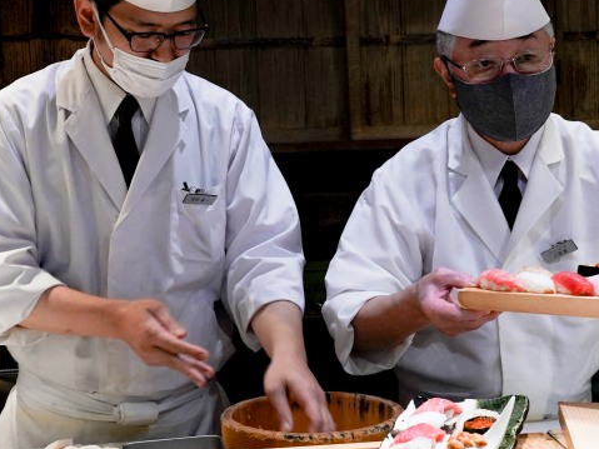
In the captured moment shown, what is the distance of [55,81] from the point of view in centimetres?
269

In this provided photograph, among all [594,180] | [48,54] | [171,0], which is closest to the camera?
[171,0]

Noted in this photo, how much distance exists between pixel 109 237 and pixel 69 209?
126mm

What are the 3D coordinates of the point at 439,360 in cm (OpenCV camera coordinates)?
(38, 37, 275)

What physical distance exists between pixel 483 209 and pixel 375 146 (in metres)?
2.27

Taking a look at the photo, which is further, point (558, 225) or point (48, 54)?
point (48, 54)

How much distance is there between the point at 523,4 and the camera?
2824 mm

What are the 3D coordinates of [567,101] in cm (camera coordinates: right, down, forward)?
(139, -64, 518)

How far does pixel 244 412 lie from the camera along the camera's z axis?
2.25 meters

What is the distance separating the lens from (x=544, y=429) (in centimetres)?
222

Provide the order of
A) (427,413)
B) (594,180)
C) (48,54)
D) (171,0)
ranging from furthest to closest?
(48,54) → (594,180) → (171,0) → (427,413)

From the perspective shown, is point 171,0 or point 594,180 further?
point 594,180

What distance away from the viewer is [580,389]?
2807 millimetres

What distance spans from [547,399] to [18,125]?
5.18 ft

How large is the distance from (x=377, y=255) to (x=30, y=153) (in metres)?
0.98

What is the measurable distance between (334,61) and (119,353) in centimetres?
276

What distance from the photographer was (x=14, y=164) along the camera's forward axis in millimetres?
2579

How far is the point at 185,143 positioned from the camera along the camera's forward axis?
8.93 ft

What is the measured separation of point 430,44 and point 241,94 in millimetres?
993

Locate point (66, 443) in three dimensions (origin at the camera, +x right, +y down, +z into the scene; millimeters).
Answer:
(-504, 473, 2176)

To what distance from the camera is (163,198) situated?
105 inches

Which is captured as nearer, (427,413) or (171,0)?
(427,413)

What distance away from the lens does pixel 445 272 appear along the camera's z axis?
2382mm
